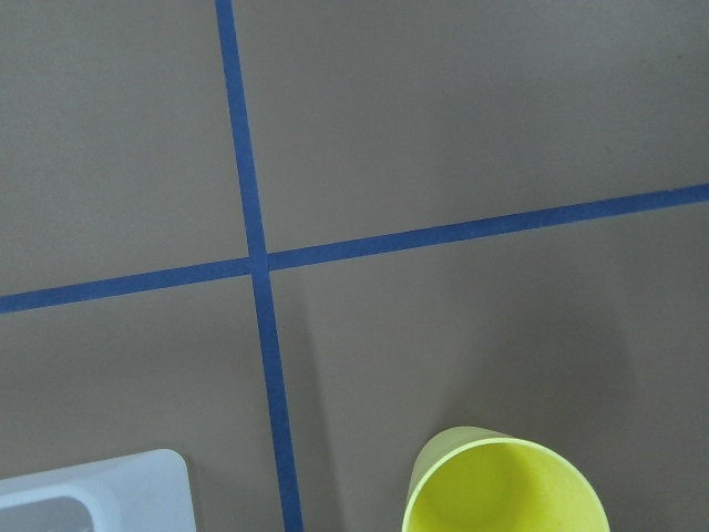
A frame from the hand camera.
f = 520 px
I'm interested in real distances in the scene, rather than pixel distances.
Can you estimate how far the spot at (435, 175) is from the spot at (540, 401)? Roughly 133 mm.
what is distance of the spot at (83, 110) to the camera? About 298 mm from the camera.
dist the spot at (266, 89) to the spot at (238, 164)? 47 mm
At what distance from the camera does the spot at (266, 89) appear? 296 mm or so.
